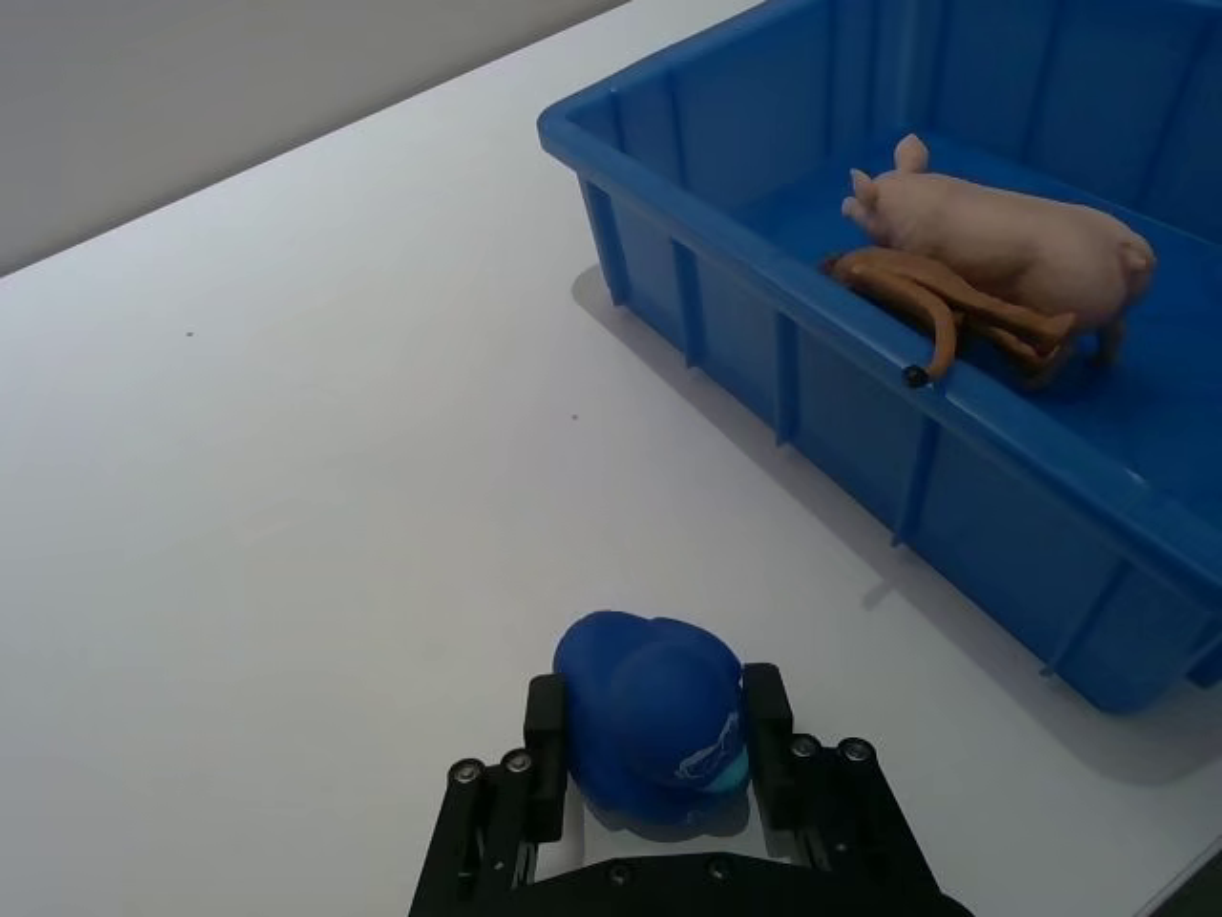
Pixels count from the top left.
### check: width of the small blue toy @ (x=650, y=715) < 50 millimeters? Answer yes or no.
yes

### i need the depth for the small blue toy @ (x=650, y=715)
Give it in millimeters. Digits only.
152

